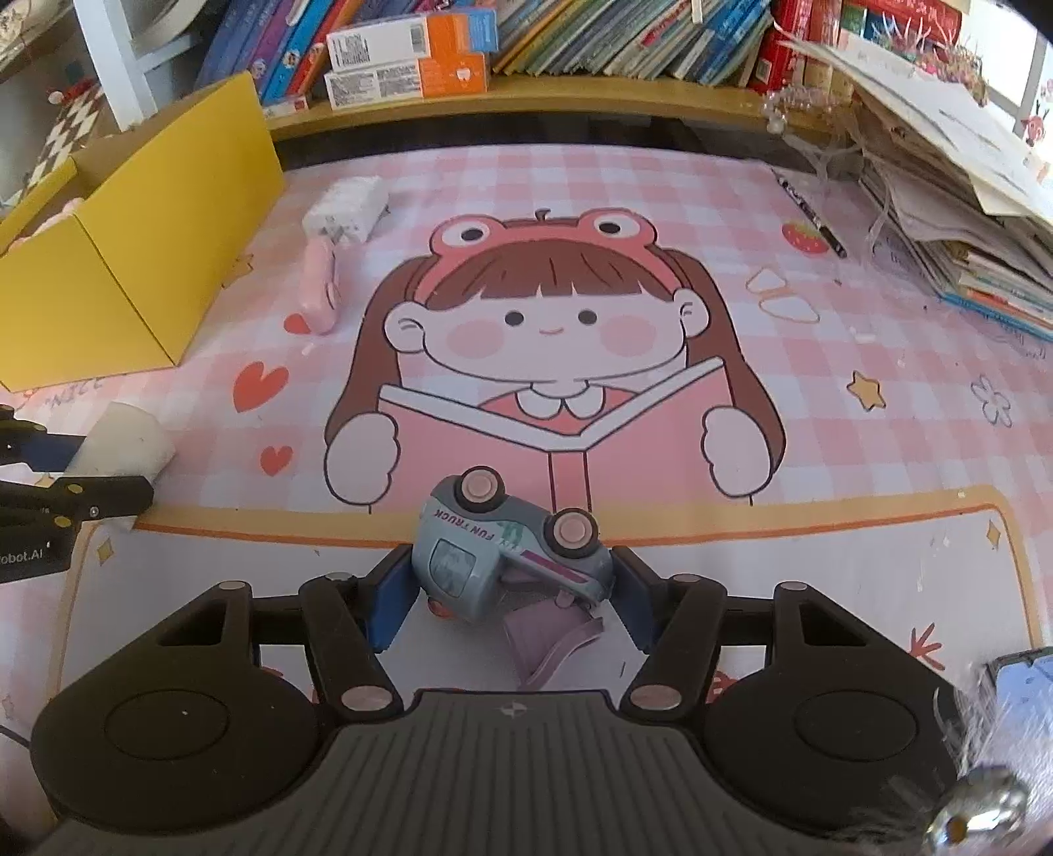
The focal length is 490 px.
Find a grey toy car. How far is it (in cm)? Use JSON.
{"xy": [477, 533], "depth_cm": 12.2}
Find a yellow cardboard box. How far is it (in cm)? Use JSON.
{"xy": [115, 290], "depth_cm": 18.8}
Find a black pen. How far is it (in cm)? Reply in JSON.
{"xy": [791, 191], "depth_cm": 31.6}
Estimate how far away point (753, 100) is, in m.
0.352
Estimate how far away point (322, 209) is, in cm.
27.8
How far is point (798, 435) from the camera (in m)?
0.199
